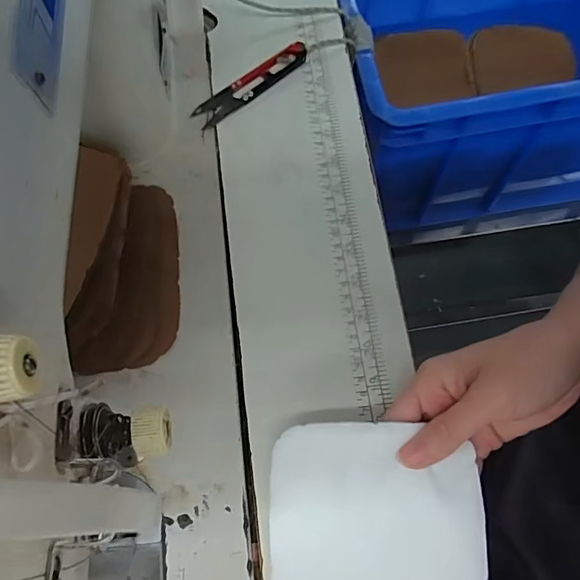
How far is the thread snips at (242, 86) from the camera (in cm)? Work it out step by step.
Endpoints: (194, 117), (303, 42)
Physical span ~ 10.2 cm
Span in pixels = sqrt((303 - 194)**2 + (117 - 42)**2) = 132 px
Focal length ~ 480 px
Distance from the camera = focal length * physical span / span in pixels = 480 * 10.2 / 132 = 37.1 cm
